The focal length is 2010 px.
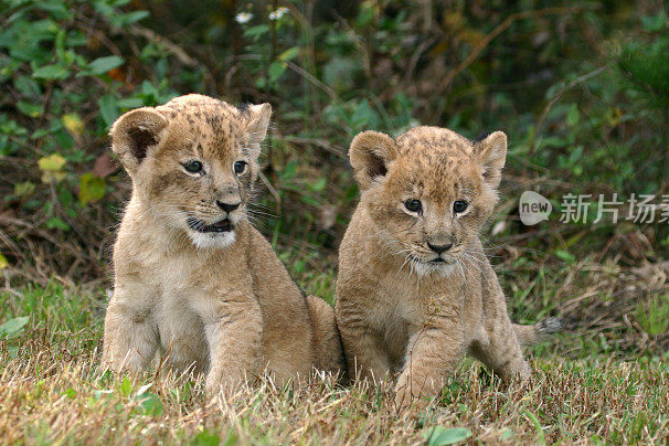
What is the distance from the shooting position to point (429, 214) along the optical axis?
10112 mm

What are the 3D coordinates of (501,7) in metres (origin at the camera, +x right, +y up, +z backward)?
(1.86, 2.40, -22.34)

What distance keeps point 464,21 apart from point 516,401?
11419 millimetres

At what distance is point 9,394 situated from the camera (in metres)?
8.17

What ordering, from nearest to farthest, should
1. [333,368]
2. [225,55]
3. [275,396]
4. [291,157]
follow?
[275,396] < [333,368] < [291,157] < [225,55]

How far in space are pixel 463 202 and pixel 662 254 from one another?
6444 millimetres

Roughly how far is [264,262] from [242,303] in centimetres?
89

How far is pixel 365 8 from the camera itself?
1907 centimetres

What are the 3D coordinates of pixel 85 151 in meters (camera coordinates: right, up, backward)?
(-1.92, 0.55, -15.51)

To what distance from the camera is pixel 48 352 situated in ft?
36.0

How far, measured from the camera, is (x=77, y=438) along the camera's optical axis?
7473 mm

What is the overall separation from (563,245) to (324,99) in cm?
357

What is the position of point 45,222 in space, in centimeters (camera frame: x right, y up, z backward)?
(-220, 0, -1533)

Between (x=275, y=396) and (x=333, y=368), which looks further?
(x=333, y=368)

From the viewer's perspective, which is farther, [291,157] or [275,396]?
[291,157]

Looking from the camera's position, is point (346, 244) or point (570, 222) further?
point (570, 222)

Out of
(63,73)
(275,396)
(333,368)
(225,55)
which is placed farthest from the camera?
(225,55)

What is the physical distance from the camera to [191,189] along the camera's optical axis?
967 centimetres

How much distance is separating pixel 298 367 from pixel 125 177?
5413 millimetres

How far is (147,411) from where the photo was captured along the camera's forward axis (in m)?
8.24

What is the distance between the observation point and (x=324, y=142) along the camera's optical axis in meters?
16.5

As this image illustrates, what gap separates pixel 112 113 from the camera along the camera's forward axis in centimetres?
1395

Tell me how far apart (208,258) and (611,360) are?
3.79 meters
